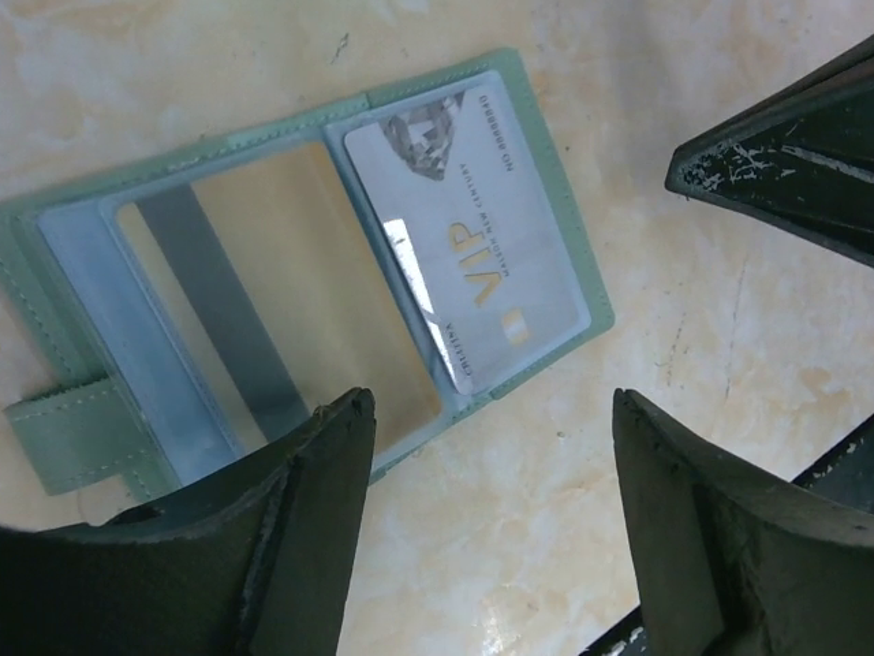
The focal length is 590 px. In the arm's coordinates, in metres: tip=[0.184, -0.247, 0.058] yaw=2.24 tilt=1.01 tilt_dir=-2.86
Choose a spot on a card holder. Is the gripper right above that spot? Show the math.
Card holder: at (206, 272)
Going straight down, the gripper lands at: (432, 395)
Offset right in the image ≈ -0.063 m
Offset up in the image ≈ 0.033 m
Image right, in the arm's axes = (cos(yaw), sin(yaw)) = (cos(2.24), sin(2.24)) = (-0.620, 0.784)
Image up, in the arm's axes = (-sin(yaw), cos(yaw)) = (-0.784, -0.620)
Move = offset right * image right + offset up * image up = -0.063 * (-0.620, 0.784) + 0.033 * (-0.784, -0.620) = (0.013, -0.070) m
New position = tip + move = (0.184, -0.247) + (0.013, -0.070) = (0.197, -0.317) m
Distance to move = sqrt(0.013^2 + (-0.070)^2) = 0.071 m
Lined up (within 0.02 m)? 0.071 >= 0.02, so no
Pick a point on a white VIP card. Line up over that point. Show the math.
White VIP card: at (444, 163)
Going straight down, the gripper lands at: (432, 395)
Offset right in the image ≈ 0.003 m
Offset up in the image ≈ 0.072 m
Image right, in the arm's axes = (cos(yaw), sin(yaw)) = (cos(2.24), sin(2.24)) = (-0.620, 0.784)
Image up, in the arm's axes = (-sin(yaw), cos(yaw)) = (-0.784, -0.620)
Move = offset right * image right + offset up * image up = 0.003 * (-0.620, 0.784) + 0.072 * (-0.784, -0.620) = (-0.058, -0.042) m
New position = tip + move = (0.184, -0.247) + (-0.058, -0.042) = (0.126, -0.289) m
Distance to move = sqrt((-0.058)^2 + (-0.042)^2) = 0.072 m
Lined up already (within 0.02 m)? 0.072 >= 0.02, so no
